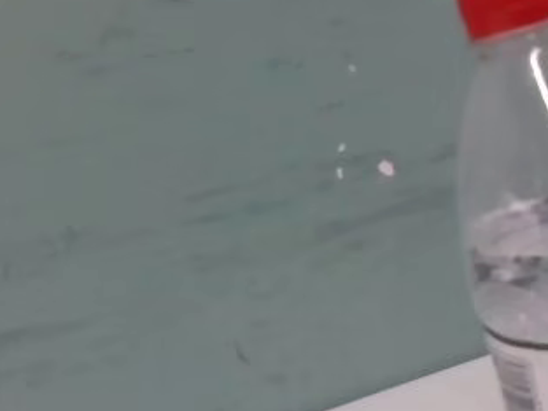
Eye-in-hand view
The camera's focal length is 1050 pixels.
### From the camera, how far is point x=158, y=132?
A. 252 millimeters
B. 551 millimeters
B

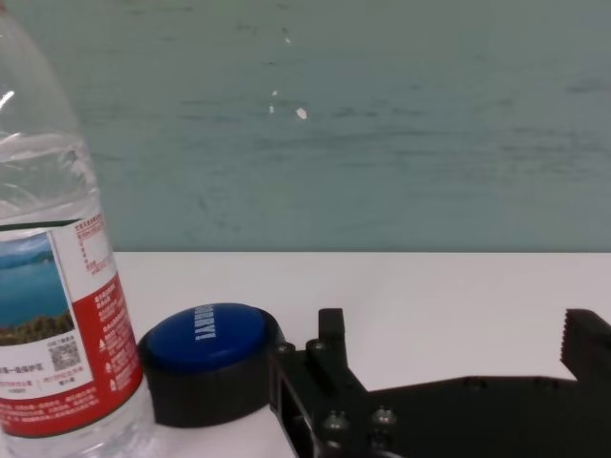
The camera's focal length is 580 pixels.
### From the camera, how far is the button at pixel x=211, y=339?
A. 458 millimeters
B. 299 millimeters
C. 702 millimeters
B

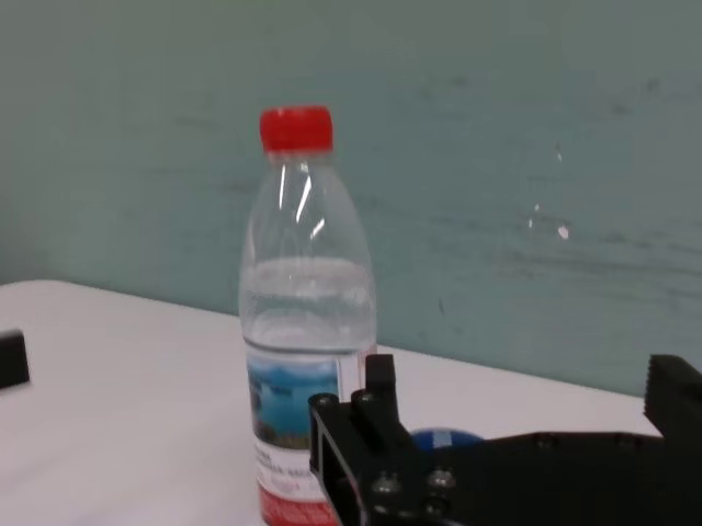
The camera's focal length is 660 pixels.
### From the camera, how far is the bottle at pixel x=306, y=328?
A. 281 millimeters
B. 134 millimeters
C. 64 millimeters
A

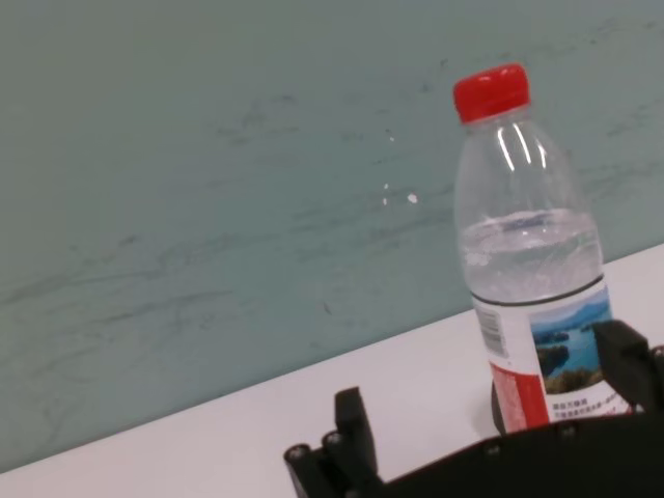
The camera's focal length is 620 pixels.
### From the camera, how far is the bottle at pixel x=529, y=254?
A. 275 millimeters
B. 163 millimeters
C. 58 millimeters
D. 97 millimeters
A

